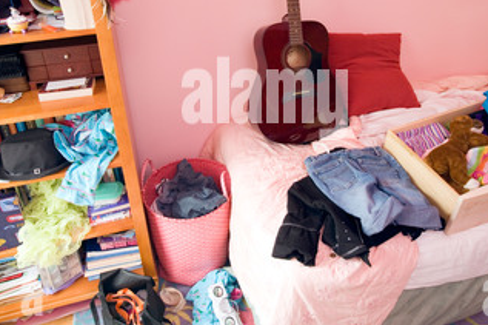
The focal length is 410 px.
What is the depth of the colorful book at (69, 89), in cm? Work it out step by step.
Endpoints: (38, 92), (94, 85)
Physical span ~ 19.0 cm
Span in the image = sqrt((94 - 38)**2 + (92 - 85)**2) = 56 px
Distance from the camera = focal length * physical span / span in the image = 410 * 19.0 / 56 = 139.1 cm
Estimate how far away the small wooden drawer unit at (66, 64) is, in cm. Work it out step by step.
Endpoints: (25, 65), (99, 54)
Physical span ~ 25.2 cm
Span in the image = sqrt((99 - 25)**2 + (65 - 54)**2) = 75 px
Distance from the camera = focal length * physical span / span in the image = 410 * 25.2 / 75 = 137.8 cm
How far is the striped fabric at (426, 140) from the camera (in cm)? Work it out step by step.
Endpoints: (408, 146), (440, 123)
Physical span ~ 16.3 cm
Span in the image = sqrt((440 - 408)**2 + (146 - 123)**2) = 39 px
Distance from the camera = focal length * physical span / span in the image = 410 * 16.3 / 39 = 171.4 cm
